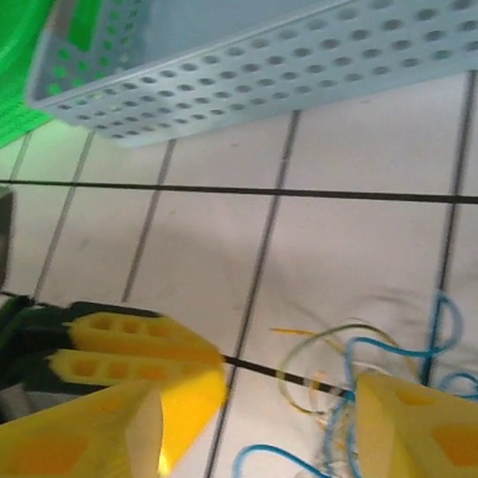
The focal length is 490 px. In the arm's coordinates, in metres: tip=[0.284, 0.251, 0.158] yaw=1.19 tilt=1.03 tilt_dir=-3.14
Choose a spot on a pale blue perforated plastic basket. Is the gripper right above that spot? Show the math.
Pale blue perforated plastic basket: at (189, 27)
Spot straight below the gripper: (440, 431)
Error right in the picture ≈ -0.134 m
Error up in the picture ≈ 0.299 m
Picture right, in the arm's axes = (cos(yaw), sin(yaw)) = (cos(1.19), sin(1.19)) = (0.372, 0.928)
Picture up, in the arm's axes = (-sin(yaw), cos(yaw)) = (-0.928, 0.372)
Move = error right · picture right + error up · picture up = -0.134 · (0.372, 0.928) + 0.299 · (-0.928, 0.372) = (-0.327, -0.013) m
New position = tip + move = (0.284, 0.251) + (-0.327, -0.013) = (-0.043, 0.238) m
Length of the move = √((-0.327)² + (-0.013)²) = 0.327 m
Lined up (within 0.02 m)? 0.327 ≥ 0.02, so no
